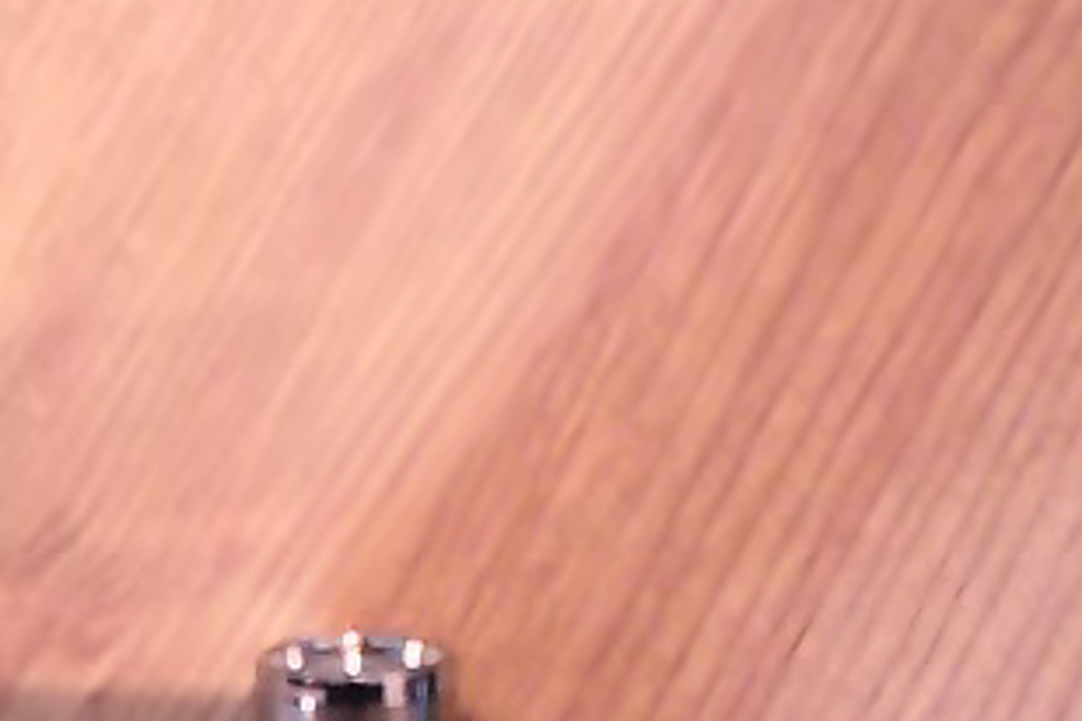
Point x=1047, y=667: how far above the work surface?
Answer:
It's 0.0 centimetres up.
